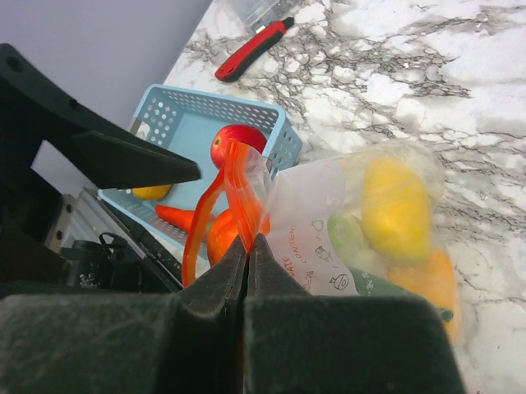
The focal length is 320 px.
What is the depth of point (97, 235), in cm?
63.9
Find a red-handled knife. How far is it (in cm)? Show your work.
Position in the image: (233, 69)
Endpoints: (221, 80), (287, 17)
Apparent size = √((287 - 221)² + (80 - 17)²) = 91 px
Physical size ≈ 15.2 cm
Distance = focal length × physical size / apparent size = 320 × 15.2 / 91 = 53.5 cm
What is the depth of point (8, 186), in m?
0.161
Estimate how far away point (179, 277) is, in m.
0.504
